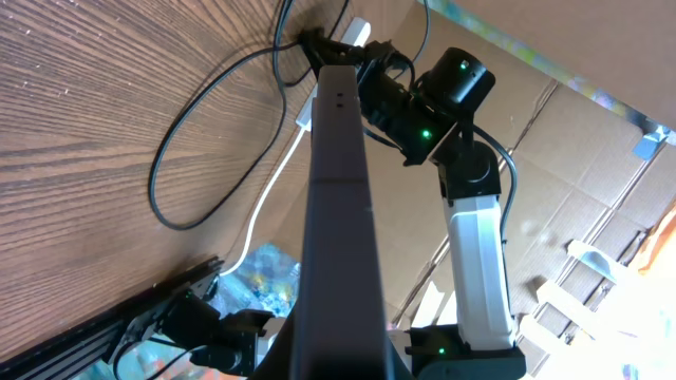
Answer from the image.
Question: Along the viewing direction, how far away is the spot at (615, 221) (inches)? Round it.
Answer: 36

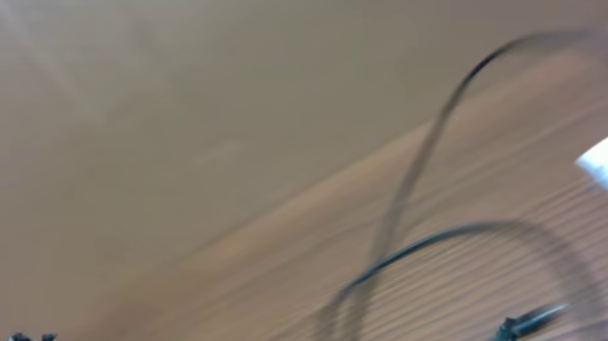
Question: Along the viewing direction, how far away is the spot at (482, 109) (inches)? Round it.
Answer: 22

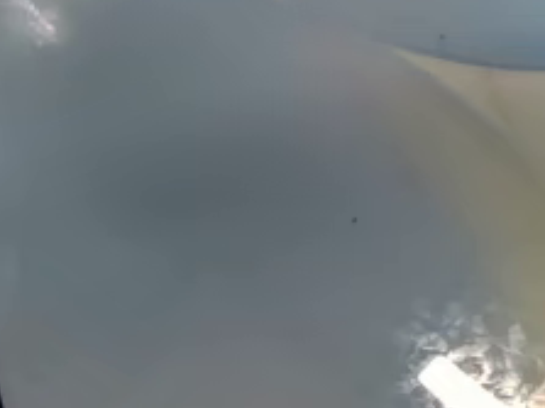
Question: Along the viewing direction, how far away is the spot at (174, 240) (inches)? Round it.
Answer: 3

